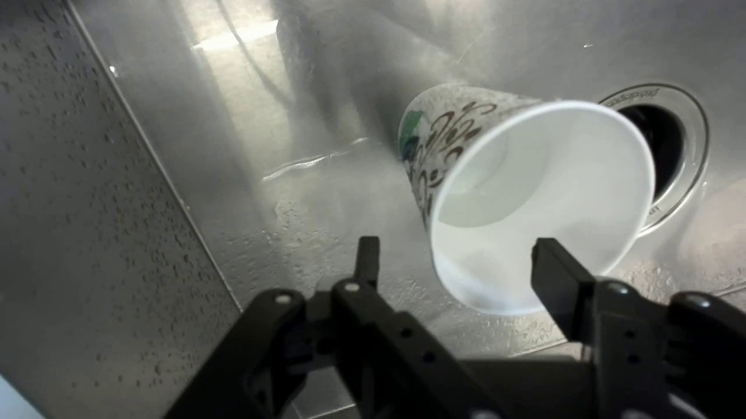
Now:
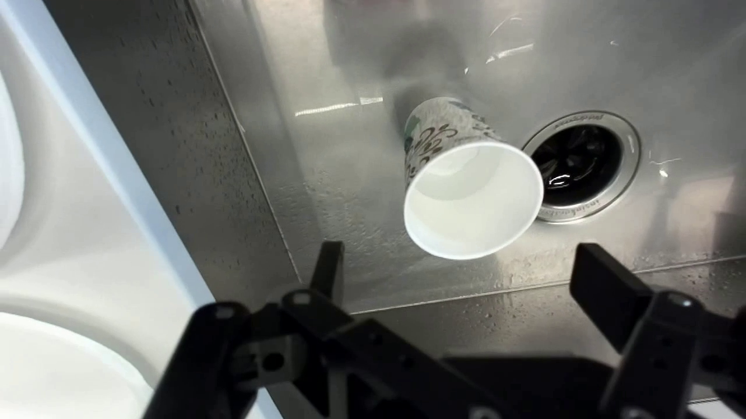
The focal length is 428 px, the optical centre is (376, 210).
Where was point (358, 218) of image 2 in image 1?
[346, 272]
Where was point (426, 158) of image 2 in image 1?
[457, 150]
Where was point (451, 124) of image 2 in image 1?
[480, 100]
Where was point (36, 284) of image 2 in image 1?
out of view
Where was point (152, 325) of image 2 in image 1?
out of view
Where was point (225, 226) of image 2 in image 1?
[125, 311]
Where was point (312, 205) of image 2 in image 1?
[278, 262]
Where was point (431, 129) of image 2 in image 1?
[448, 114]
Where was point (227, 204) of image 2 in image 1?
[130, 274]
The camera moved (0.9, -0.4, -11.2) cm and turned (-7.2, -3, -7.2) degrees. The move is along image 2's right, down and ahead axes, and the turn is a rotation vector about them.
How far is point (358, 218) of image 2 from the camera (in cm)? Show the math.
Match in image 1: (346, 272)
Lens distortion: small
With the camera's turn undone = (346, 272) rotated by (7.2, 3, 7.2) degrees = (365, 215)
Parallax in x = 365 - 358 = 7 px, too small to triangulate
Depth by eye ~ 40.6 cm
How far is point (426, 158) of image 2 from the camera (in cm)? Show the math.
Match in image 1: (457, 150)
Lens distortion: small
With the camera's turn undone = (457, 150) rotated by (7.2, 3, 7.2) degrees = (493, 106)
Parallax in x = 493 - 426 = 67 px
Pixels from centre = 493 - 376 = 117 px
Depth = (focal length * move right - pixels from centre * move ahead) / parallax = (428 * 0.9 - 117 * (-11.2)) / 67 = (385.2 - (-1310.4)) / 67 = 1695.6 / 67 = 25.3 cm
